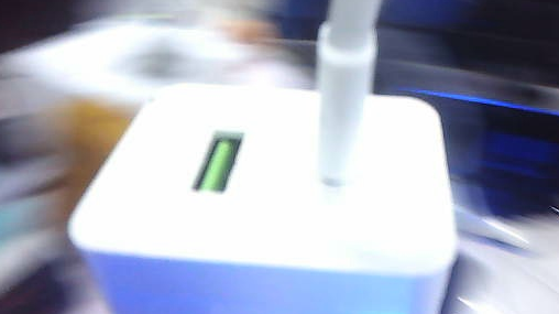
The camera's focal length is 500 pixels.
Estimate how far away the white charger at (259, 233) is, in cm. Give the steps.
Real span ≈ 4.4 cm
Endpoints: (69, 233), (455, 233)
Span in pixels = 455 - 69 = 386 px
Depth = focal length × real span / span in pixels = 500 × 4.4 / 386 = 5.7 cm
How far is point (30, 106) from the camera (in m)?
0.508
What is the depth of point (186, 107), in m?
0.074
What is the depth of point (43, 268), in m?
0.395
